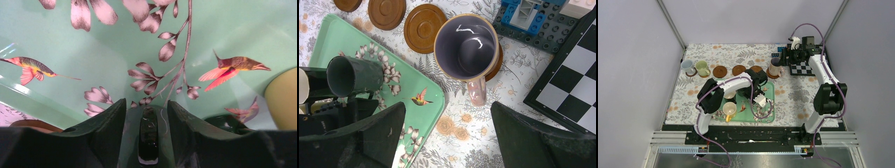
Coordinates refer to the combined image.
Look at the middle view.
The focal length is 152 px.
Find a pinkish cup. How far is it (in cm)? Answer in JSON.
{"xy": [467, 47], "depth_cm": 30.4}
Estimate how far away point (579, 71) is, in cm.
24.1
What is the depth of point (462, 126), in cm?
33.6
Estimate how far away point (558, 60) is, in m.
0.250
